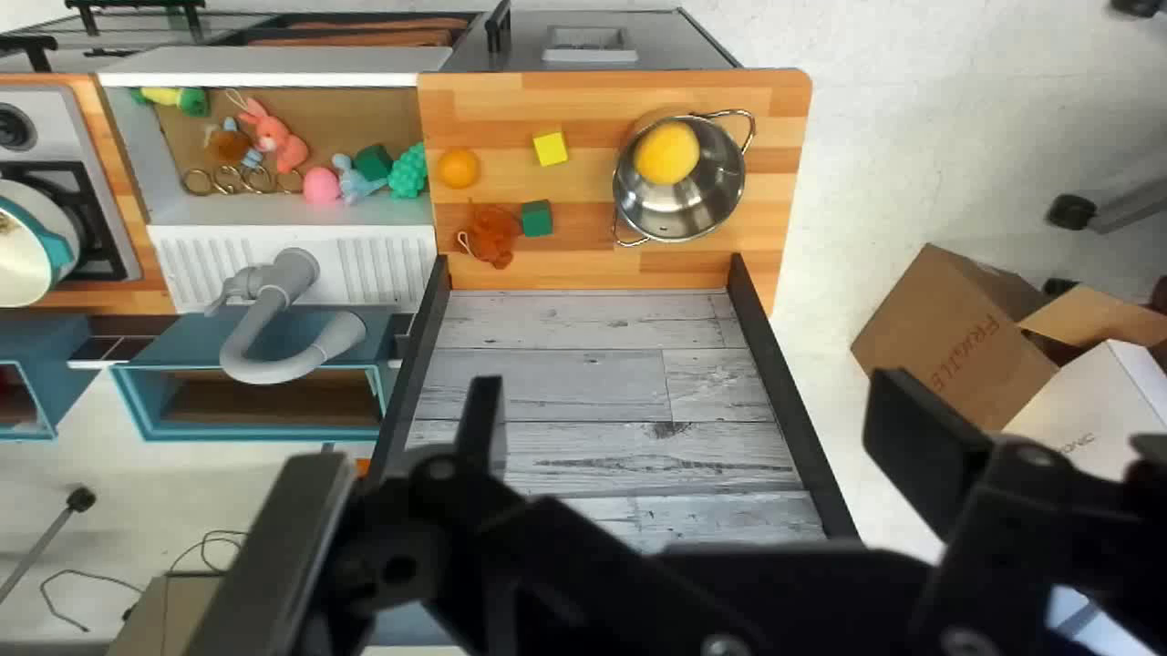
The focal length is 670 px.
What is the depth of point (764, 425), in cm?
56.5
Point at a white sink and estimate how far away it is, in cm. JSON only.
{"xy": [282, 66], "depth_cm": 69.8}
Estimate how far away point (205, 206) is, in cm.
79.6
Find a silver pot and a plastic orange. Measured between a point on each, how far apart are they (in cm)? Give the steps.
Silver pot: pixel (721, 197), depth ≈ 70.2 cm
Plastic orange: pixel (458, 169), depth ≈ 69.0 cm
Gap across the image ≈ 27.6 cm
Depth gap = 70.2 − 69.0 = 1.2 cm
Straight-line distance = √(gap across the image² + depth gap²) = √(27.6² + 1.2²) = 27.6 cm
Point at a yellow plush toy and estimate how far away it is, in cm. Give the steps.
Position in the image: (667, 152)
Opposite edges: (640, 175), (693, 134)
Apparent span = √((693 − 640)² + (175 − 134)²) = 67 px
Actual span ≈ 6.5 cm
Depth = focal length × actual span / apparent span = 670 × 6.5 / 67 = 65.0 cm
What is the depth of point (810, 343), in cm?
142.7
